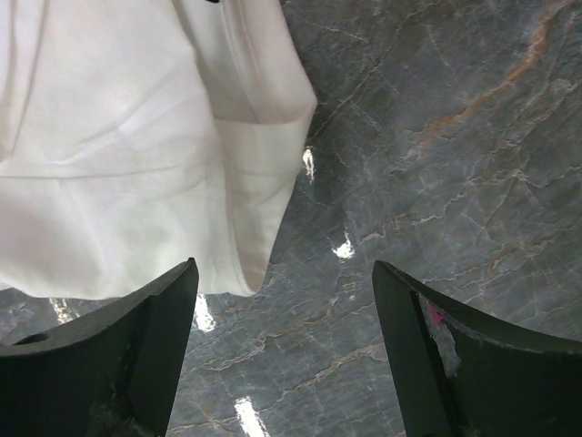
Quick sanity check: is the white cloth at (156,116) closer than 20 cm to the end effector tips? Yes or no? yes
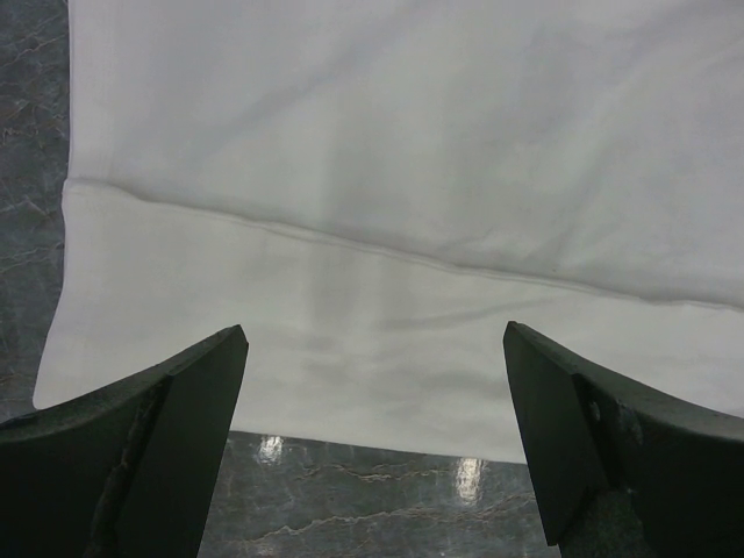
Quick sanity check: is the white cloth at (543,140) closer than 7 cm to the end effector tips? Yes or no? no
